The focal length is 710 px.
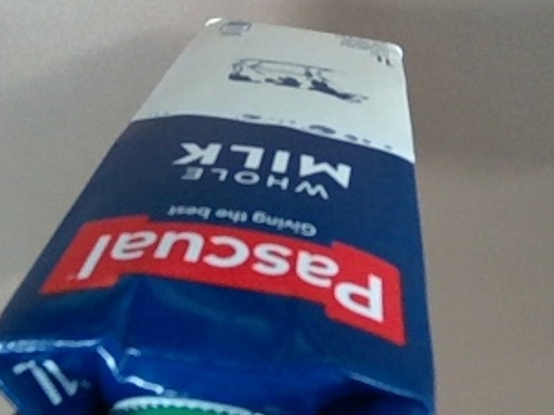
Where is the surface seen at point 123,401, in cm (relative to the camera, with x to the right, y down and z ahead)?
(-2.1, 2.6, 10.1)

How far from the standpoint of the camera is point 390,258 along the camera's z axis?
0.118 m

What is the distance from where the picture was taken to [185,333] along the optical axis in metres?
0.098

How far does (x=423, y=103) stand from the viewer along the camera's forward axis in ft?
1.158

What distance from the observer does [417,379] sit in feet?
0.323

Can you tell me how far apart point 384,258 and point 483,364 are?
0.320m

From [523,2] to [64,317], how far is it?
29.7 centimetres

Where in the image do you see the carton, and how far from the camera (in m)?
[256, 245], 0.113 m

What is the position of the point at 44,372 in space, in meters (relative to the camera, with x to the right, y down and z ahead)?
(-0.031, 0.022, 0.098)

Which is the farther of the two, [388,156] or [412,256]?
[388,156]

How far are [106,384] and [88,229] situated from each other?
2.7 centimetres

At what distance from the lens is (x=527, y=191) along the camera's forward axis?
368 mm

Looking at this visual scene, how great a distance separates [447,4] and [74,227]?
10.41 inches

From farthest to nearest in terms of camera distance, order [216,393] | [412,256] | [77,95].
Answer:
[77,95], [412,256], [216,393]

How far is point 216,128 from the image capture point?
0.144 meters

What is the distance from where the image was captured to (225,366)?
96mm

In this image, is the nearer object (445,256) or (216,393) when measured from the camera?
(216,393)

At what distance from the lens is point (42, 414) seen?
0.330 ft
